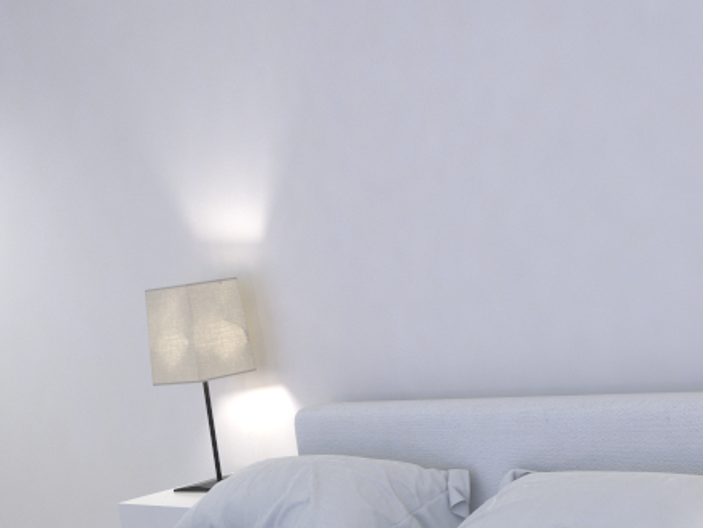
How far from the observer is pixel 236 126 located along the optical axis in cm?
409

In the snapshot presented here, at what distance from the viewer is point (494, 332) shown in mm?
3402

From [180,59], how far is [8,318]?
1478 mm

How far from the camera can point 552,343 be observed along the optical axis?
10.7 ft

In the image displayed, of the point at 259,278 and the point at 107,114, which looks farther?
the point at 107,114

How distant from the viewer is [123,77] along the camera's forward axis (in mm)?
4493

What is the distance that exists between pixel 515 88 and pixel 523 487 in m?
0.96

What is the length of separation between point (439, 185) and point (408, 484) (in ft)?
2.46

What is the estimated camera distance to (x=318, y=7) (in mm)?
3758

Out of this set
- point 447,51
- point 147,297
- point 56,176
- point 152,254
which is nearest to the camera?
point 447,51

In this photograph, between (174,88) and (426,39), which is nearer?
(426,39)

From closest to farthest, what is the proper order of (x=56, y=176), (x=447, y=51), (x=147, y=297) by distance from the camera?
(x=447, y=51)
(x=147, y=297)
(x=56, y=176)

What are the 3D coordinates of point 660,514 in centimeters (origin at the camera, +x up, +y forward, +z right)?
(-45, 251, 56)

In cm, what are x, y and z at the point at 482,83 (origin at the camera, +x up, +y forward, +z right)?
(43, 334, 31)

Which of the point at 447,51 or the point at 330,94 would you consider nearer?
the point at 447,51

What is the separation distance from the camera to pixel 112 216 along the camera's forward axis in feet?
15.2

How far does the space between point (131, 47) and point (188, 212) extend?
566mm

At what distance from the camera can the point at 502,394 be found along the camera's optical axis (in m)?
3.40

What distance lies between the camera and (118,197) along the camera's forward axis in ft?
15.1

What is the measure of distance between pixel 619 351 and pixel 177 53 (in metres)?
1.79

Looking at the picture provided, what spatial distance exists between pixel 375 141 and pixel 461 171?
31 centimetres

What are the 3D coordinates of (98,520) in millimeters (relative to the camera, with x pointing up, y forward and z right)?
(-888, 4931, -873)

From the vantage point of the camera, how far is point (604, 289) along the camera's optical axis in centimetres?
313
